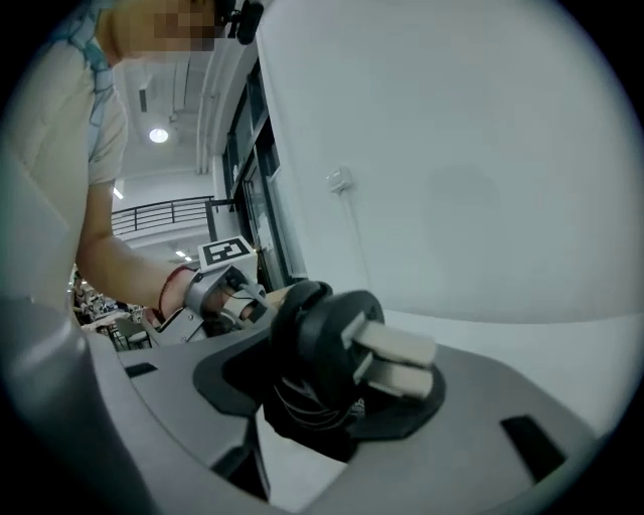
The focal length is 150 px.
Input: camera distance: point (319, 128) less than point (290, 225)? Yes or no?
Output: Yes
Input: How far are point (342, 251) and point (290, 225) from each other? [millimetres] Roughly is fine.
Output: Approx. 1055 millimetres
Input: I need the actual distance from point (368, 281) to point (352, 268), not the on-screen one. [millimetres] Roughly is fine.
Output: Approx. 88 millimetres
